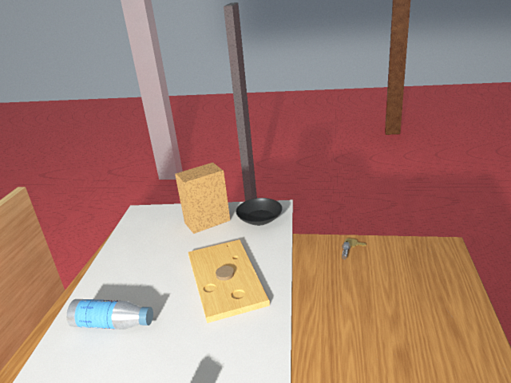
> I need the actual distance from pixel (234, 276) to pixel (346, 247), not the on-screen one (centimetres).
23.2 cm
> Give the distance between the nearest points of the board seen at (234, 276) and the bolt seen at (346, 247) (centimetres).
17.1 cm
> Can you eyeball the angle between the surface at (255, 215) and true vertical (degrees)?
89 deg
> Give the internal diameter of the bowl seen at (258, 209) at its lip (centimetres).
10.3 cm
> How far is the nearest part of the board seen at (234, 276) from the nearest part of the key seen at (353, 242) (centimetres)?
19.8 cm
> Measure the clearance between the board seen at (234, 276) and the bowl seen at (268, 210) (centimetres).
5.1 cm
